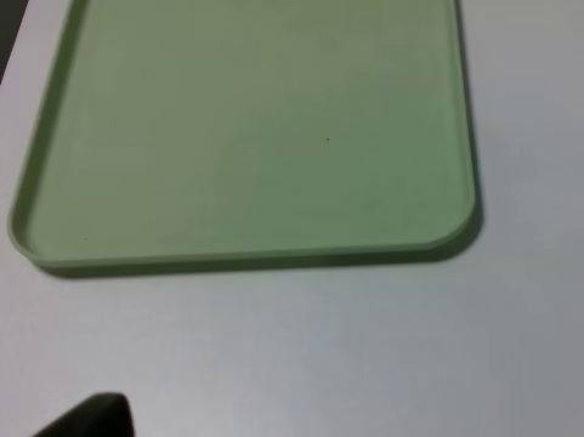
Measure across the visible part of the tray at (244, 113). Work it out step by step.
True size ≈ 27.5 cm
Edge pixels: (39, 118), (466, 107)
Size in pixels = √((466 − 39)² + (118 − 107)²) = 427 px
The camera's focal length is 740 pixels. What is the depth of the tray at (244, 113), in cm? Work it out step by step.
Distance = focal length × true size / size in pixels = 740 × 27.5 / 427 = 47.7 cm
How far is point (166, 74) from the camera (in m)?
0.500
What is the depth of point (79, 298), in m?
0.420
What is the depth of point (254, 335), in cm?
39.7
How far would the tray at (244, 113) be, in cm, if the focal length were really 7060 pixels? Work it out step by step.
Distance = focal length × true size / size in pixels = 7060 × 27.5 / 427 = 454.7 cm
